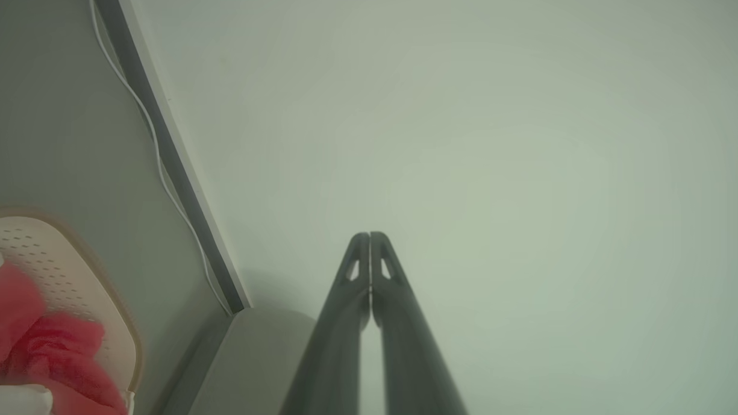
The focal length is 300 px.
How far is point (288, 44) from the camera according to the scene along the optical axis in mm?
547

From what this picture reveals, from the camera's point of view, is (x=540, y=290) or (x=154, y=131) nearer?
(x=154, y=131)

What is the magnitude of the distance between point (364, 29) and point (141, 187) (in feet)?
1.825

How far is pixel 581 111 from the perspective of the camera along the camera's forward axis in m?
0.579

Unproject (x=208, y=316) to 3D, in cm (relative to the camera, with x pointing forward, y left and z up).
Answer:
(79.5, 44.4, -30.2)

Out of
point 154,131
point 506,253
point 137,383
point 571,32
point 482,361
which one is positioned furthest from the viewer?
point 482,361

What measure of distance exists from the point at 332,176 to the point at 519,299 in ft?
2.082

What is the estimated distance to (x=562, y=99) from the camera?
1.871 feet

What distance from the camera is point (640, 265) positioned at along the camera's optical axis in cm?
73.2

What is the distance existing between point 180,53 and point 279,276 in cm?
56.3

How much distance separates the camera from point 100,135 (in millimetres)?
532

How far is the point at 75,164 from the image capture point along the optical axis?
48.0cm

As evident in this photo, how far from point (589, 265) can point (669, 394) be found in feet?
2.354

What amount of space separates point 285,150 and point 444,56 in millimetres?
373

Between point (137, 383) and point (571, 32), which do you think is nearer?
point (137, 383)

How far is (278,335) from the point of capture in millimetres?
693

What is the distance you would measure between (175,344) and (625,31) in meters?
1.135

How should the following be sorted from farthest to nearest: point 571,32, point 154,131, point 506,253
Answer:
point 506,253
point 154,131
point 571,32

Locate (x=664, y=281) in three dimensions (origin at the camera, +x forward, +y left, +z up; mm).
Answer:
(749, -823, -205)

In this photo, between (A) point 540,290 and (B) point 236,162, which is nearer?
(B) point 236,162

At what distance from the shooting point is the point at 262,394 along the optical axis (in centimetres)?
56.5

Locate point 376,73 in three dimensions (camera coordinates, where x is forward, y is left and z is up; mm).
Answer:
(563, -15, 255)

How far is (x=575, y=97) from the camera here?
1.860 ft
